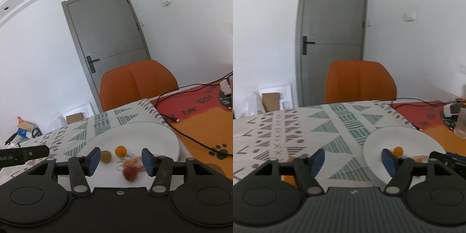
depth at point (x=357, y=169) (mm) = 268
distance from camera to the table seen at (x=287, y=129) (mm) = 372
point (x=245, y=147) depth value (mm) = 280
